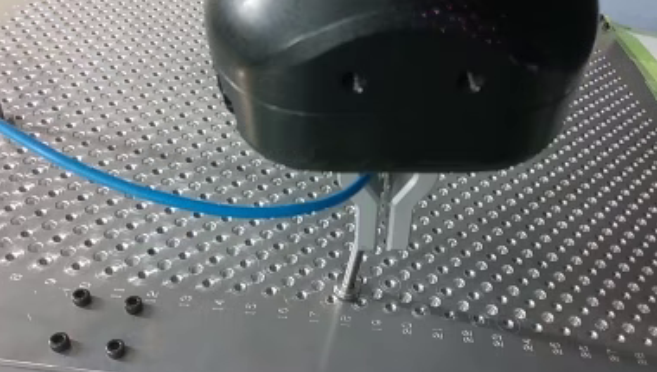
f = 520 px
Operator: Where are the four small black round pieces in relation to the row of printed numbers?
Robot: They are next to the lower numbers, at the left end of the row.
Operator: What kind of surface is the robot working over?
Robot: A metal plate with a grid of holes
Operator: what depth is the post @ (x=353, y=275) at
Measure in mm. Number only.
Robot: 337
Operator: Kindly provide the distance between the post @ (x=353, y=275) and the surface at (x=125, y=269). Measure in mm. Number only.
Robot: 145
Operator: From where the camera stands, is the surface at (x=567, y=220) or the surface at (x=168, y=301) closer?
Robot: surface at (x=168, y=301)
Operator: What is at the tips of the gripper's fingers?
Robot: A thin, shiny metal rod that looks like a screw is at the fingertips.
